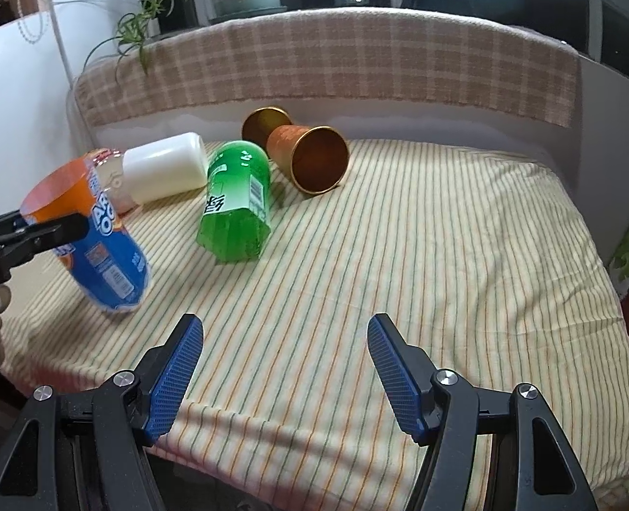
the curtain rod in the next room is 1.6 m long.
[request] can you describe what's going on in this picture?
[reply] a gripper with two black jaws and blue pads is facing a surface covered in a striped cloth. several containers are grouped toward the left and back, and another black gripper is reaching in at the left edge. a plaid cloth hangs along the back, with a bit of a green plant above it.
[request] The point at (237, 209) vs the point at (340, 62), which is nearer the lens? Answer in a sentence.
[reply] I'd say the point at (237, 209).
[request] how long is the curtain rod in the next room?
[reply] 1.6 m
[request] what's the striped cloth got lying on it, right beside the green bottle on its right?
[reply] a pair of brown, cup-like containers with shiny coppery insides is lying just to the right of the green bottle.
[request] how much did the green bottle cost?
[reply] there's no way to tell its price from the photo.
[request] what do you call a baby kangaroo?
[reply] a baby kangaroo is called a joey.
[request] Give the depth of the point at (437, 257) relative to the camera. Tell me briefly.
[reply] Maybe 23.8 centimetres.
